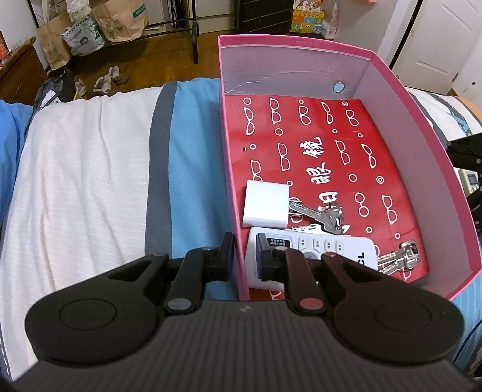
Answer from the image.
[request] Should a rope on the pink box near 421,121 be pulled leftwards to centre it in the frame?
[reply] yes
[request] If the pink box near 421,121 were pushed a little toward the right edge of the frame, would it get farther from the centre?
[reply] yes
